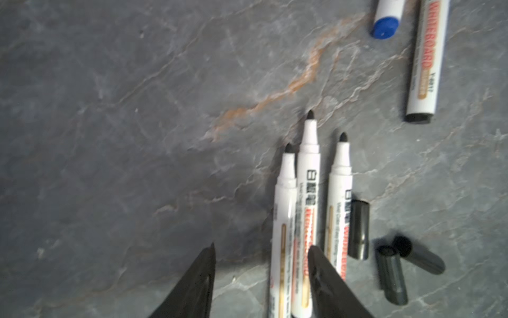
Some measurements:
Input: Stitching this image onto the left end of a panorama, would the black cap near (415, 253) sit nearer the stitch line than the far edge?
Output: yes
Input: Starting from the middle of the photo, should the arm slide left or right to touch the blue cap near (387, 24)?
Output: right
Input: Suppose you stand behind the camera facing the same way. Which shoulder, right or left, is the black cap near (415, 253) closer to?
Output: right
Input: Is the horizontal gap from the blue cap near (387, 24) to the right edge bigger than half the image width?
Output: no
